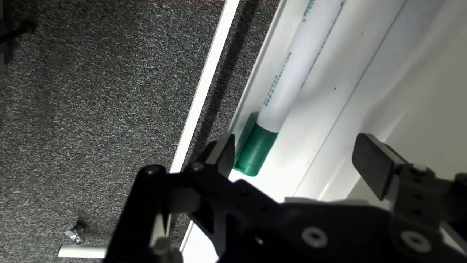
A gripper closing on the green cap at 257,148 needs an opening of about 0.6 in.
